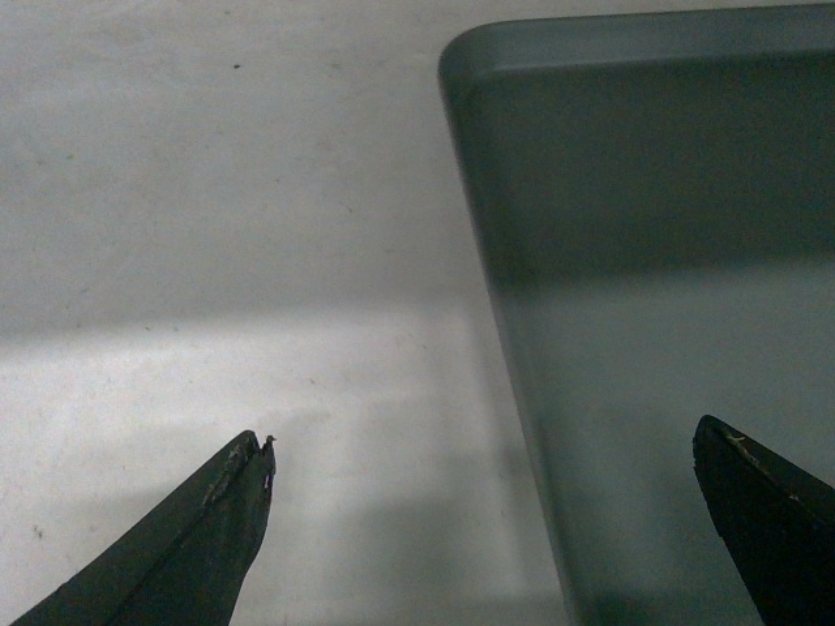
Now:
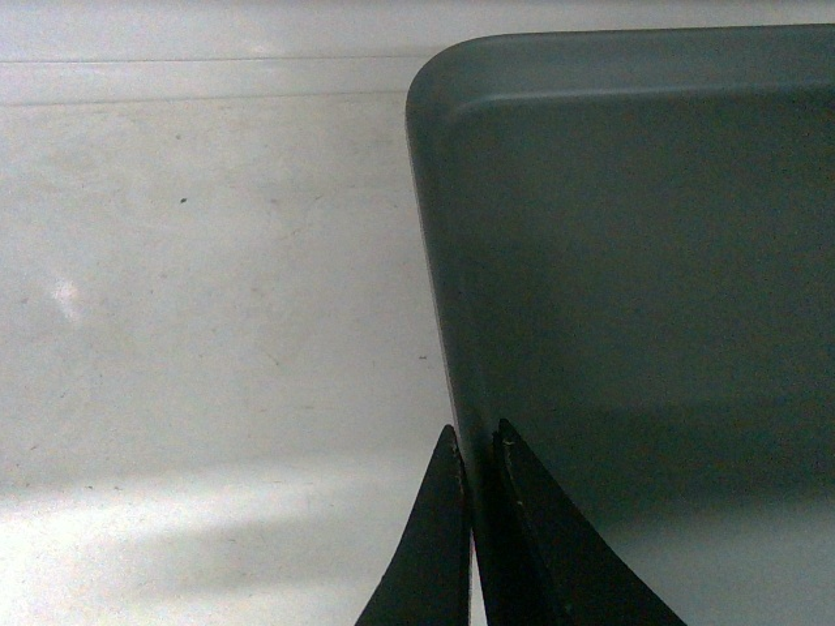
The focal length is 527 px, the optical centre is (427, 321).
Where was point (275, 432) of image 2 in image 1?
[354, 275]
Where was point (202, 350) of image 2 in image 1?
[266, 199]
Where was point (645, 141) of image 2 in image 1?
out of view
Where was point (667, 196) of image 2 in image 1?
out of view
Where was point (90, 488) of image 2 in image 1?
[147, 329]
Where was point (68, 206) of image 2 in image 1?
[114, 73]
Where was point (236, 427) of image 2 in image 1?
[309, 270]
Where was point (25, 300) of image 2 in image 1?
[71, 156]
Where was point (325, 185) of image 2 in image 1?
[390, 51]
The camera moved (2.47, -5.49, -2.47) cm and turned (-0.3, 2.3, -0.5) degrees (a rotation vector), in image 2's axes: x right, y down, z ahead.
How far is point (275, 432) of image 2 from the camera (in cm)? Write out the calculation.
In image 1: (354, 275)
Lens distortion: small
With the camera's turn undone = (354, 275) rotated by (0.3, -2.3, 0.5) degrees = (333, 271)
Shift in y = 271 - 432 = -161 px
Pixels from centre = 271 - 321 = -50 px
Depth = (focal length · move down - pixels from centre · move ahead) / shift = (527 · (-5.49) - (-50) · (-2.47)) / (-161) = (-2893.23 - 123.5) / (-161) = -3016.73 / (-161) = 18.7 cm
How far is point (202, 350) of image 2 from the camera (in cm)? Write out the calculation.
In image 1: (266, 199)
Lens distortion: small
With the camera's turn undone = (266, 199) rotated by (0.3, -2.3, 0.5) degrees = (243, 193)
Shift in y = 193 - 350 = -157 px
Pixels from centre = 193 - 321 = -128 px
Depth = (focal length · move down - pixels from centre · move ahead) / shift = (527 · (-5.49) - (-128) · (-2.47)) / (-157) = (-2893.23 - 316.16) / (-157) = -3209.39 / (-157) = 20.4 cm
